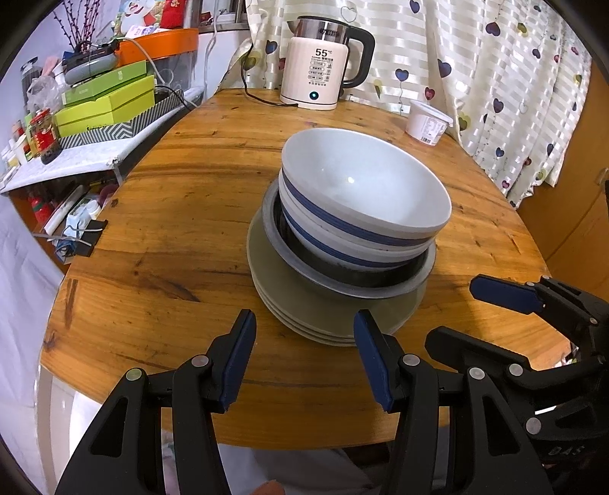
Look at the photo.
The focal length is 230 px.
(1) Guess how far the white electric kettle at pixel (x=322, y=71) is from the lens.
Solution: 39.6 centimeters from the camera.
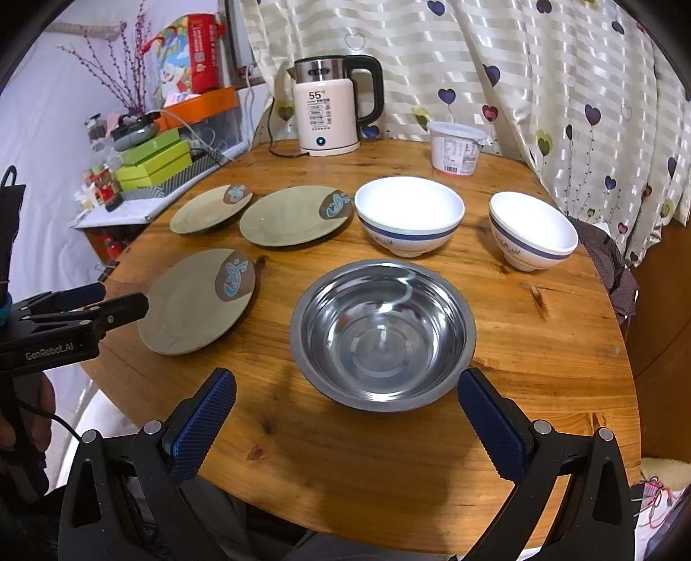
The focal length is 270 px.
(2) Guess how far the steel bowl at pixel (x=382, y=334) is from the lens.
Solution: 21.4 centimeters from the camera.
